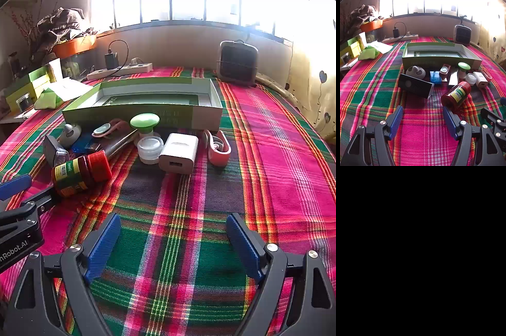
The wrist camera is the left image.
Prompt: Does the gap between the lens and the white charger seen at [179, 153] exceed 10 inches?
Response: no

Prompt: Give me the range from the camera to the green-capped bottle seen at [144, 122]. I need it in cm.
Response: It's about 17.0 centimeters away.

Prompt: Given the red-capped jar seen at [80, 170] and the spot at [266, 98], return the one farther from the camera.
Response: The spot at [266, 98], by depth.

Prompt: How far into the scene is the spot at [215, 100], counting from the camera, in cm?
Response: Depth: 22.5 centimeters.

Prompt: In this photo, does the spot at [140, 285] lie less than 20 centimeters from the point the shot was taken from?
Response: yes

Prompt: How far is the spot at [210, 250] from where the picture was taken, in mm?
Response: I'd say 102 millimeters.

